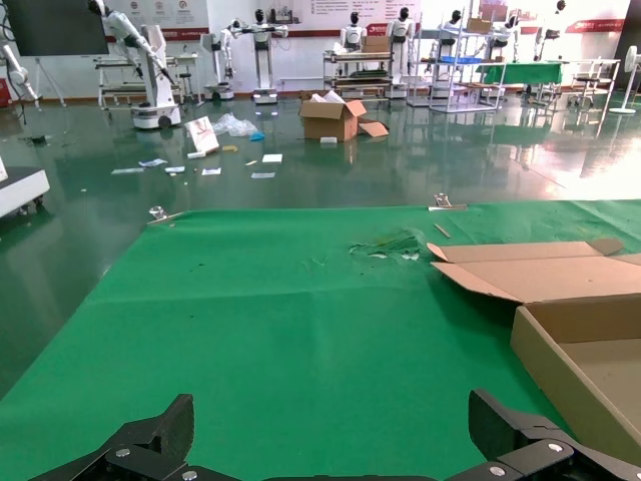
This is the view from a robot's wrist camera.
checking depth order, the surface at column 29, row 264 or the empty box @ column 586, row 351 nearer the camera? the empty box @ column 586, row 351
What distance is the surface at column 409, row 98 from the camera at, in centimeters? approximately 536.7cm
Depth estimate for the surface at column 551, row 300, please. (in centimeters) approximately 42.4cm
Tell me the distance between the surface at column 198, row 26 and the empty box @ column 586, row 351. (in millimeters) approximately 5772mm
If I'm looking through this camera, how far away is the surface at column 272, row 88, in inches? approximately 214.7in
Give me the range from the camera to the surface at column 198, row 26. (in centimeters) approximately 507.4cm
